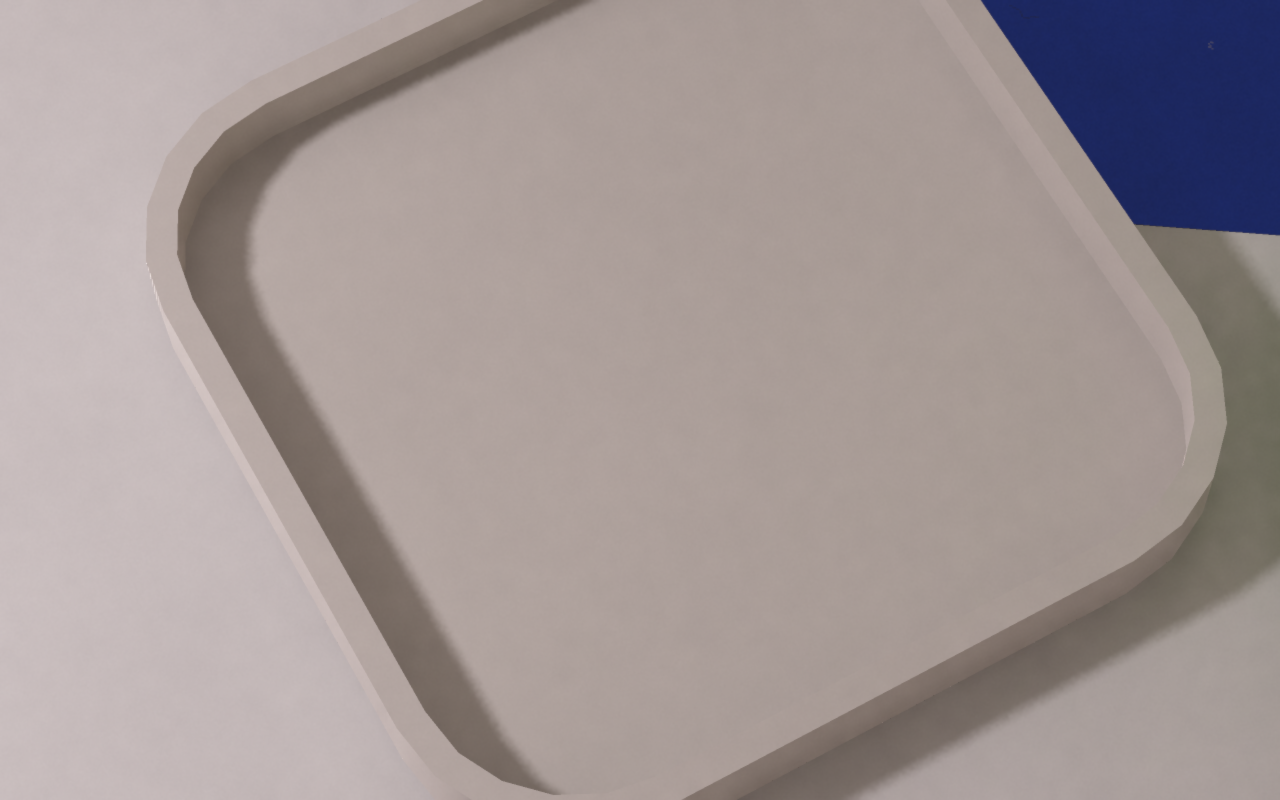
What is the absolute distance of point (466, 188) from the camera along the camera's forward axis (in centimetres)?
77.3

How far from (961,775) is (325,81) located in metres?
0.185

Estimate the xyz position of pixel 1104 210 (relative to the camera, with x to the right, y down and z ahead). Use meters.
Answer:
(0.089, -0.036, 0.755)

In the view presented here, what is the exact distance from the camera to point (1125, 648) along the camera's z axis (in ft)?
2.409

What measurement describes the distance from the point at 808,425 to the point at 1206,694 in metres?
0.091

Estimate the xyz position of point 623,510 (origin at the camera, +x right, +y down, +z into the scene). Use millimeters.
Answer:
(-3, 21, 743)

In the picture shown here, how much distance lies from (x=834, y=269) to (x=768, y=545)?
2.36 inches

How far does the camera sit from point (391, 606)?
735mm

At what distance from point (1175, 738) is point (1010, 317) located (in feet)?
0.294

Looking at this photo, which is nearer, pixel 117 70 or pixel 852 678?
pixel 852 678

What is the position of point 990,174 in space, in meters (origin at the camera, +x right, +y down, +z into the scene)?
(0.069, -0.044, 0.773)

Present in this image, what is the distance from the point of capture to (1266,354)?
29.92 inches

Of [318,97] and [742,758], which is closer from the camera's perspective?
[742,758]

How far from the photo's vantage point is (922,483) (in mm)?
745

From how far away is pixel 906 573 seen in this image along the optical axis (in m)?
0.738

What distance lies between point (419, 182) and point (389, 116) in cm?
1.6

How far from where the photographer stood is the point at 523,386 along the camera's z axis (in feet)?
2.476

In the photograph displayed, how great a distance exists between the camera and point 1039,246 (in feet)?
2.515

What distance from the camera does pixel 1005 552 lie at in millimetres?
739

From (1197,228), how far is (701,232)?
9.8 cm

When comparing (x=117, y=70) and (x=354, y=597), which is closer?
(x=354, y=597)
